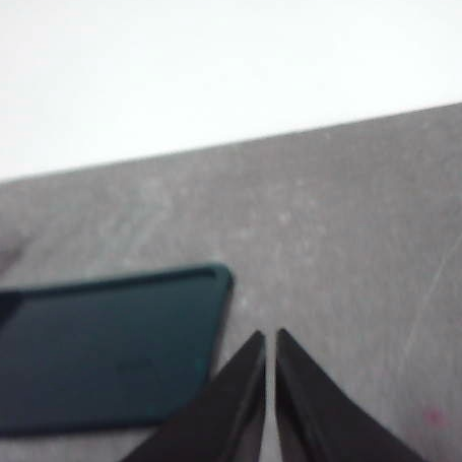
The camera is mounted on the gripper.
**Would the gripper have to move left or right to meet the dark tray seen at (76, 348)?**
Left.

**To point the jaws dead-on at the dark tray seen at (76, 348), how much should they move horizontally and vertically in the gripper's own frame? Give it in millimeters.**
Left 148 mm, down 138 mm.

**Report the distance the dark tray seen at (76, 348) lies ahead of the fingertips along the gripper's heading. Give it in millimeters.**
Approx. 196 mm.

